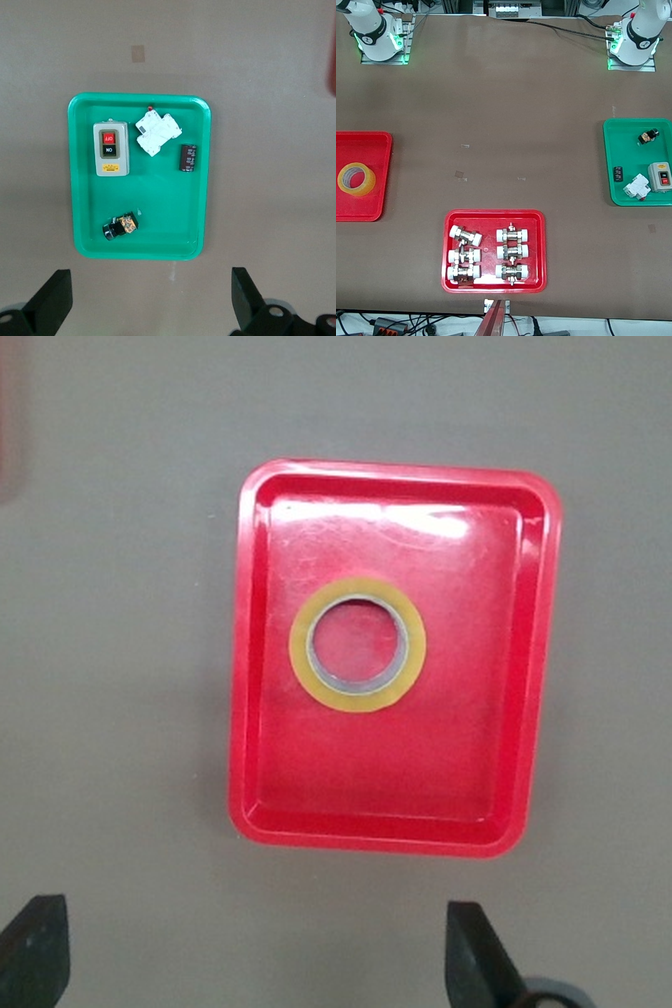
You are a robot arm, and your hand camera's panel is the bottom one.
(1) What distance along the pointing axis separates the jaws from the tray at (451,762)? I need it in inches. Round it. Tell me briefly.
Solution: It's 16 inches.
(2) The tray at (451,762), left of the hand or right of it? Tell me briefly.
Solution: Confirmed: right.
